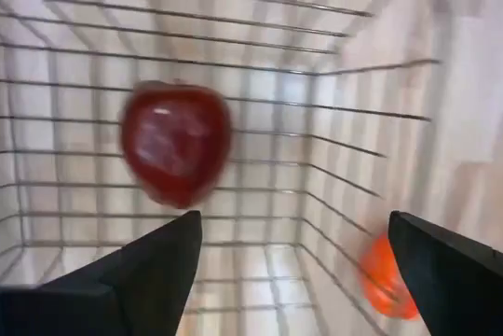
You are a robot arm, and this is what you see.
The picture puts the dark red apple at a depth of 176 mm.
Width-wise, the dark red apple comes in at 66 mm.
